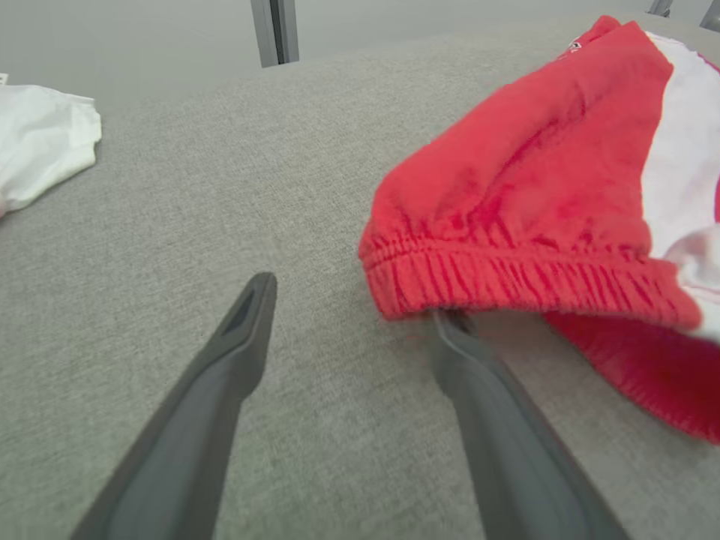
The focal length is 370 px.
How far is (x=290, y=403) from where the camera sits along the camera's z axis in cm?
12.9

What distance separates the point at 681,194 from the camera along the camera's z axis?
159mm

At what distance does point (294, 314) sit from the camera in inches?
5.87

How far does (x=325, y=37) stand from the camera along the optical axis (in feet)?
2.047

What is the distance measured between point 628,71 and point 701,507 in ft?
0.645

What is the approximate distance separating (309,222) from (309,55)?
1.900 ft

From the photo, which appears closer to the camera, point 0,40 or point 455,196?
point 455,196

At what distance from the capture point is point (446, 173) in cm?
10.3

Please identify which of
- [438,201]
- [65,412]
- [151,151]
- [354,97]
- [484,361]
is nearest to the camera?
[484,361]

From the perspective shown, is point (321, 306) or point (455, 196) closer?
point (455, 196)

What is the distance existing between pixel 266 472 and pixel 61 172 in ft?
0.679

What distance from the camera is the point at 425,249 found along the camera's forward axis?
0.309 feet

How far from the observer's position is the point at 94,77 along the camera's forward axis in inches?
19.79

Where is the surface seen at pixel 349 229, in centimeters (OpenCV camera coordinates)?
(-0.5, -1.9, 17.7)

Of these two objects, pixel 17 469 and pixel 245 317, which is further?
pixel 17 469

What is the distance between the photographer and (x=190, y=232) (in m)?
0.177

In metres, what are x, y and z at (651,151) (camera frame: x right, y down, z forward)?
(0.135, -0.055, 0.166)

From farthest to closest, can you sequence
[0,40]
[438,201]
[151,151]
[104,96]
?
[104,96] → [0,40] → [151,151] → [438,201]

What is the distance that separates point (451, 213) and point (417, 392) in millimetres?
67

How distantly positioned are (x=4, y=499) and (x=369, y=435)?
4.58 inches

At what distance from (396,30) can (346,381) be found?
728 millimetres

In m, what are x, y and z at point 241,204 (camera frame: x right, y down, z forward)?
(-0.061, -0.034, 0.189)

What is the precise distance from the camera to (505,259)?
95 mm
